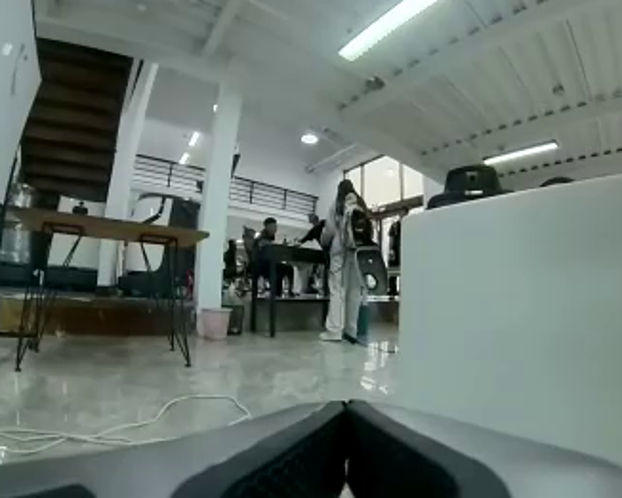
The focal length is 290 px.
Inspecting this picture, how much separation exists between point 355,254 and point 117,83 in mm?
3372

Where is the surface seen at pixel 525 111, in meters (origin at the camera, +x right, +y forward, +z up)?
(2.851, 3.077, 1.919)

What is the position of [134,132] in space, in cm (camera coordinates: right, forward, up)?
(-207.7, 303.4, 135.8)

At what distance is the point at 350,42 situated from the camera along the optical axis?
2235mm

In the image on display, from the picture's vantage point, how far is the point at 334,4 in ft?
7.026

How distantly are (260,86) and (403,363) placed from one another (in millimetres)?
3495

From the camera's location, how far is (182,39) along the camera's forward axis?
251.2cm

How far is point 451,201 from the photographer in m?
1.483

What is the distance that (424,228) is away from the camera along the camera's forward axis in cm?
39.8

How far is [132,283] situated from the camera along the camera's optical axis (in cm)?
257.9

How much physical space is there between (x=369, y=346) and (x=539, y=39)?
3391mm

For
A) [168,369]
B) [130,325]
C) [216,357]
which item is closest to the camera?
[168,369]

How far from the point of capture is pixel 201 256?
101.22 inches

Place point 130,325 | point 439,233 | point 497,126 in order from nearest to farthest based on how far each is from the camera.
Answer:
point 439,233
point 130,325
point 497,126

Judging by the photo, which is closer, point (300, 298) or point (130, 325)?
point (130, 325)

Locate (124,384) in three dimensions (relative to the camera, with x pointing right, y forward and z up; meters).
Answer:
(-0.830, 1.093, -0.580)

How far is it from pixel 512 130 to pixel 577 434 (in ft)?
15.439

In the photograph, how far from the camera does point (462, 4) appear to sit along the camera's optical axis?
1886mm

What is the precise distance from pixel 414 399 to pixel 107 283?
111.87 inches

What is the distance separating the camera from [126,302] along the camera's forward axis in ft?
7.298

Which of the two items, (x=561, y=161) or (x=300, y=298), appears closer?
(x=300, y=298)

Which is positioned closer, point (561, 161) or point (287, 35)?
point (287, 35)

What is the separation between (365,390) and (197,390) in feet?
2.421
